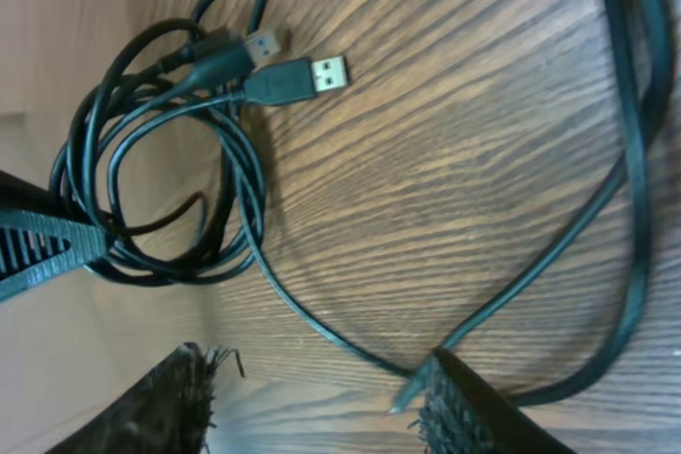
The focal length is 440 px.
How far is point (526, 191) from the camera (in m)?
0.134
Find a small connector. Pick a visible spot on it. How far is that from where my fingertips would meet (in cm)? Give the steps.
Where the fingertips would meet: at (322, 369), depth ≈ 9.5 cm
Small connector: at (283, 83), depth ≈ 18.7 cm
Ahead = object depth − fingertip depth = 18.7 − 9.5 = 9.2 cm
Right of the fingertips ≈ -1.7 cm
Down from the fingertips ≈ -8.7 cm
Straight-line distance = √(ahead² + right² + down²) = √(9.2² + (-1.7)² + (-8.7)²) = 12.8 cm
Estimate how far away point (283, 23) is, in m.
0.197
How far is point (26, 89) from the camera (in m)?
0.800
